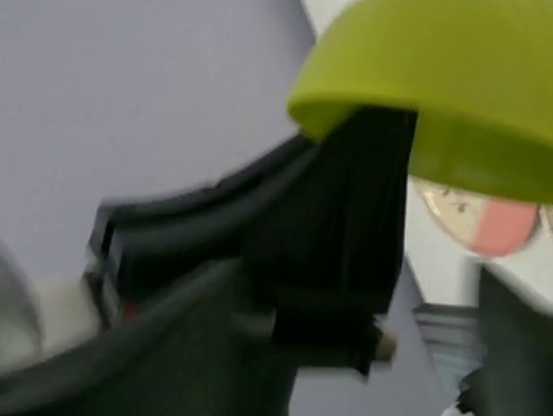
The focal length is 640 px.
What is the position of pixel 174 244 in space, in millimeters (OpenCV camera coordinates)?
(-31, 11, 207)

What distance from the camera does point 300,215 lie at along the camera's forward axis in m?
0.221

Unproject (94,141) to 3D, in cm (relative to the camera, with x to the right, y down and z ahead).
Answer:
(-21.8, -8.2, 81.1)

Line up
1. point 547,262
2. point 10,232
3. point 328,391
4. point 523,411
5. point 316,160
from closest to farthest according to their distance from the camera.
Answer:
point 523,411 < point 316,160 < point 547,262 < point 10,232 < point 328,391

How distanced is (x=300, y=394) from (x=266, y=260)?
68.1 centimetres

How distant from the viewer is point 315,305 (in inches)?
8.83

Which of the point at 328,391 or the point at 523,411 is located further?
the point at 328,391

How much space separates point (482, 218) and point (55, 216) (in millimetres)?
495

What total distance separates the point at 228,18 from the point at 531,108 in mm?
780

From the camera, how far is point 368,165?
222mm

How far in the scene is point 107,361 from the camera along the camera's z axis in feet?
0.299

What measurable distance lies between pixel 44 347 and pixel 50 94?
665mm

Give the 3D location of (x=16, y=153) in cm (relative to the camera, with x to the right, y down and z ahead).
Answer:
(-29.6, -6.3, 78.4)

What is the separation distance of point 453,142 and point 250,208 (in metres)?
0.084

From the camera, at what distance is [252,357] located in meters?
0.216

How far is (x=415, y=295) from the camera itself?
914mm

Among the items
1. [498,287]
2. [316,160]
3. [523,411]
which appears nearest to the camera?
[523,411]

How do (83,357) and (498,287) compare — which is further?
(498,287)

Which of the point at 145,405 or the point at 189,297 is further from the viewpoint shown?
the point at 189,297

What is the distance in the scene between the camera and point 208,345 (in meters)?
0.121

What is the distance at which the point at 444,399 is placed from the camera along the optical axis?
3.034 feet

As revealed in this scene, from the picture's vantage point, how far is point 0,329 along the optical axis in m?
0.184

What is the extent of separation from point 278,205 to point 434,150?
7.0 cm
